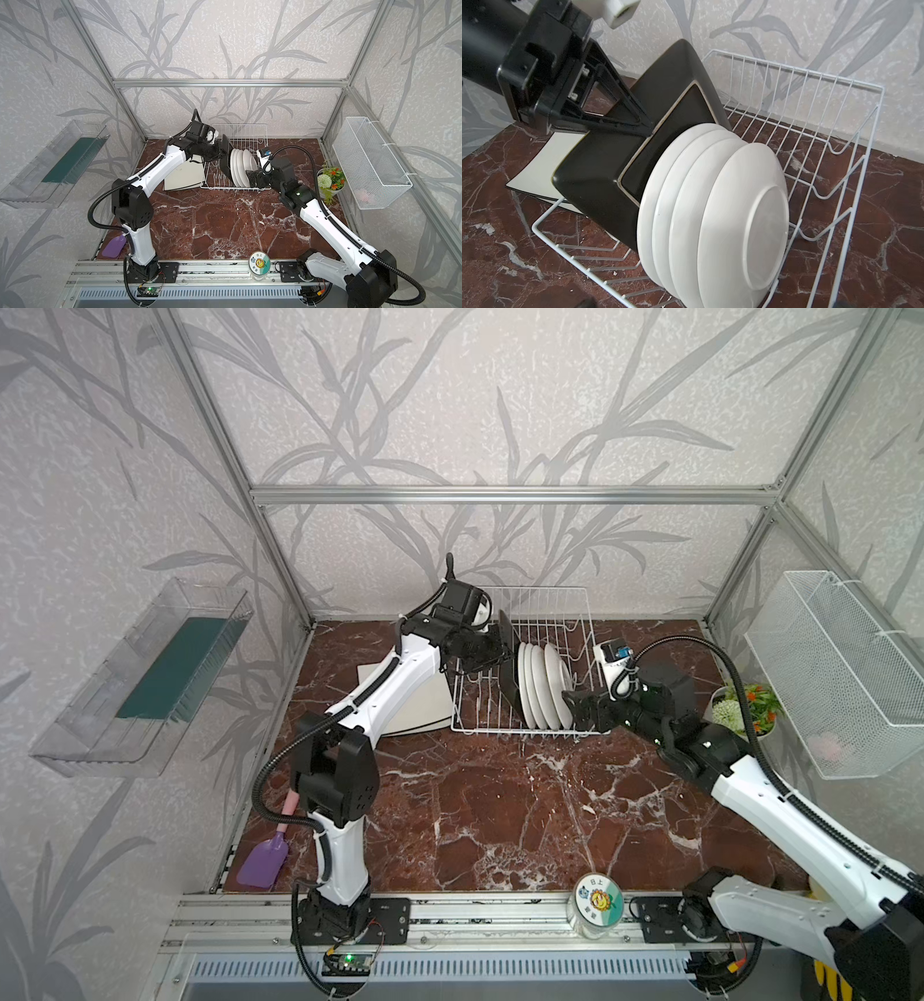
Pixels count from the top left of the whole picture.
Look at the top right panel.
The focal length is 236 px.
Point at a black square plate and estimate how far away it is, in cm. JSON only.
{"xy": [601, 178], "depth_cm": 19.2}
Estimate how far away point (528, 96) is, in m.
0.153
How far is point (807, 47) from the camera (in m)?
0.449
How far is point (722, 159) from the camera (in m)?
0.239
